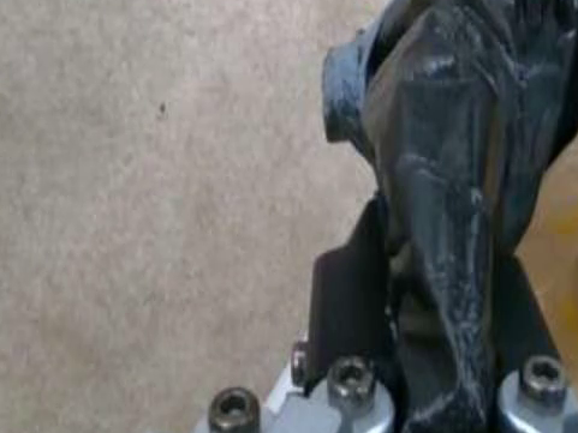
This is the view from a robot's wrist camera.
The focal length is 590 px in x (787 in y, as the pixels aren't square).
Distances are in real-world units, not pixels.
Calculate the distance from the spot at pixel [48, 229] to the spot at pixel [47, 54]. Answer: Approximately 5 inches.
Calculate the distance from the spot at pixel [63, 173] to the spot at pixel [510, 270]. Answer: Approximately 17 inches.
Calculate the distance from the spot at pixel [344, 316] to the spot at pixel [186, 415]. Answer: Approximately 15 inches.
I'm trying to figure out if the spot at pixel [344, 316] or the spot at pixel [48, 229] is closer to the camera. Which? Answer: That would be the spot at pixel [344, 316].
